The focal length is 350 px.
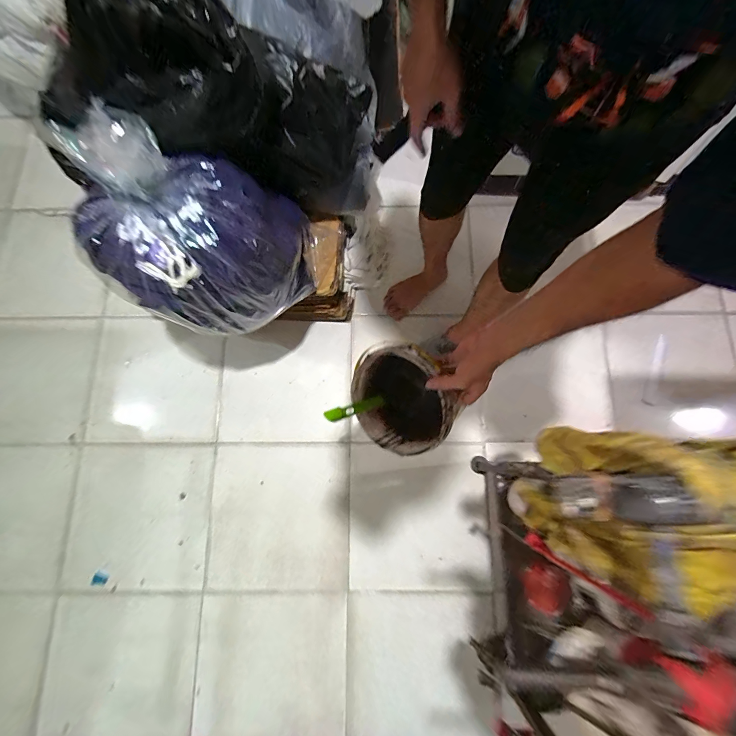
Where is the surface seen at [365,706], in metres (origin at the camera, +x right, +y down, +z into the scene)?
(-0.007, 0.867, 0.907)

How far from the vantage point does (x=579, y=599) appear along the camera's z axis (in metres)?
0.799

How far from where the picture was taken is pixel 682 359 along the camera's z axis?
3.597ft

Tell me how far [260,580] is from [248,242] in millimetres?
882

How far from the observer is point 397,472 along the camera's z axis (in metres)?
1.052

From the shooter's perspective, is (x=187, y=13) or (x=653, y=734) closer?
(x=653, y=734)

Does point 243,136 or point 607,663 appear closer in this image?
point 607,663

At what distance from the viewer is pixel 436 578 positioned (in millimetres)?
983

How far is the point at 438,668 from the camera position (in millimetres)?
931

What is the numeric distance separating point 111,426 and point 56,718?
0.740 metres

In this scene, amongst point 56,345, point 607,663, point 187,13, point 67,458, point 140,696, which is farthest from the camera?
point 56,345

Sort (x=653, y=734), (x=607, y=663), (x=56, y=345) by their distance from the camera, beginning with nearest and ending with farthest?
(x=653, y=734)
(x=607, y=663)
(x=56, y=345)

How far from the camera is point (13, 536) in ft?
3.374

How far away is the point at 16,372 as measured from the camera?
1.126 meters

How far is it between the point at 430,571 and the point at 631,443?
0.768 metres

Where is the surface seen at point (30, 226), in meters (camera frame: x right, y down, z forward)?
(-1.204, -0.504, 1.265)

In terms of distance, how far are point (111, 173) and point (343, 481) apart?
33.94 inches

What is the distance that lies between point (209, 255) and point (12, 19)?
0.984m

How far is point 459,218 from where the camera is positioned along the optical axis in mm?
857

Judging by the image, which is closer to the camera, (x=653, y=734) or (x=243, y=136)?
(x=653, y=734)

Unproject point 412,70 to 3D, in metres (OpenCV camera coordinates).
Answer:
(0.058, -0.392, 0.467)

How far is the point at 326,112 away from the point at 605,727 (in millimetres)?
973

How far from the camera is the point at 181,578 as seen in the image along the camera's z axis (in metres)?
0.973
